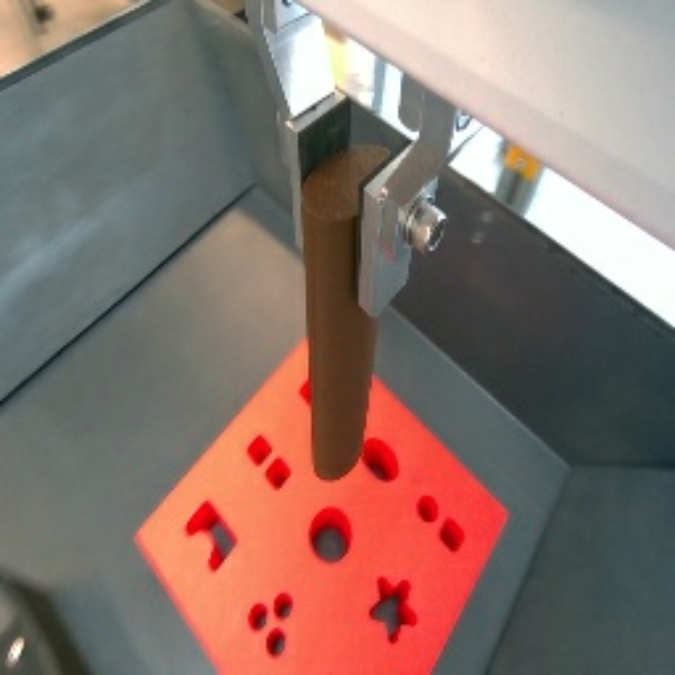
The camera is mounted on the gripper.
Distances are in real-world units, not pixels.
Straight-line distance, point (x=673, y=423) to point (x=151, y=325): 53.2 cm.
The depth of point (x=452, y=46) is 7.1 cm.
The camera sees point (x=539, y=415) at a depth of 43.8 cm.
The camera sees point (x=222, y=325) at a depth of 49.5 cm.
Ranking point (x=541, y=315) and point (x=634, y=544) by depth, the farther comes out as point (x=541, y=315).
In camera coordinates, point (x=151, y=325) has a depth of 49.1 cm.
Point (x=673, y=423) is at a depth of 35.0 cm.
